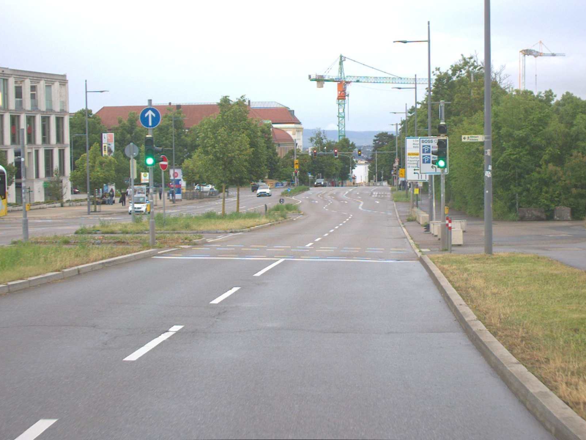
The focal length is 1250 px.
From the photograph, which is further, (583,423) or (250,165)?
(250,165)

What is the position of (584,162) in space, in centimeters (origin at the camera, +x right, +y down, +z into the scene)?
(1545, -300, 6667)

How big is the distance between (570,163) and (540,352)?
189ft

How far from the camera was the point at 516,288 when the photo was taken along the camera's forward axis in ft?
60.5

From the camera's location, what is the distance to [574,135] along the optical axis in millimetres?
74272

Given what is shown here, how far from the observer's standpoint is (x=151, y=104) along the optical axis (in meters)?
35.1

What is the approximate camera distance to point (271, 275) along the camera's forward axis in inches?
887

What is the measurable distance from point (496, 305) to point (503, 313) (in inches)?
38.5

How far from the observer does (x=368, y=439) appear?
7873mm

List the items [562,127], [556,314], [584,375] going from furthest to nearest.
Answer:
[562,127]
[556,314]
[584,375]

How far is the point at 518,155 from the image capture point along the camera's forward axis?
68.5m

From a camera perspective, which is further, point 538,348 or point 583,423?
point 538,348

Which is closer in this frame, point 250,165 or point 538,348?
point 538,348

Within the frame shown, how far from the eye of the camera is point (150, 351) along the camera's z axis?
11854 millimetres

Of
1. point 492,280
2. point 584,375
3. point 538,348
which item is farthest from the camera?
point 492,280

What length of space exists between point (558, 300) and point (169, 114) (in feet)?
68.2

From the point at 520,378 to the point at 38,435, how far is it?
4028 millimetres

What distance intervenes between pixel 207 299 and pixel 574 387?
8.73 m

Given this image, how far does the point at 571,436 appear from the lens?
789 centimetres

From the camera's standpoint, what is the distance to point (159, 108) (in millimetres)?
35220

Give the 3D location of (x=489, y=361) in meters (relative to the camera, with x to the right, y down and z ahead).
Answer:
(1.77, 1.27, 11.36)

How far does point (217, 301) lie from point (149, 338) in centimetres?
420

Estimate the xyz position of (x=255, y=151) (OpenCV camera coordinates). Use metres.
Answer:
(-1.99, -3.61, 66.79)
